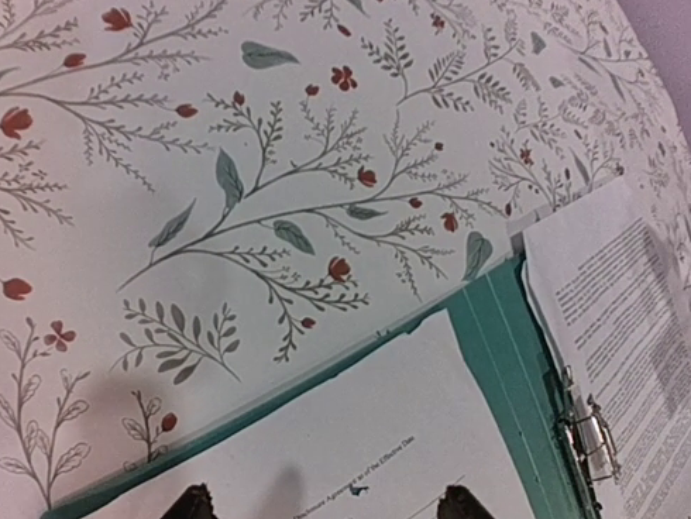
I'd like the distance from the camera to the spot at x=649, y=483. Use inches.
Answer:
About 12 in
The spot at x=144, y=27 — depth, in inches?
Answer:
About 8 in
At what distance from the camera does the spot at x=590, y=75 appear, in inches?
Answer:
About 16 in
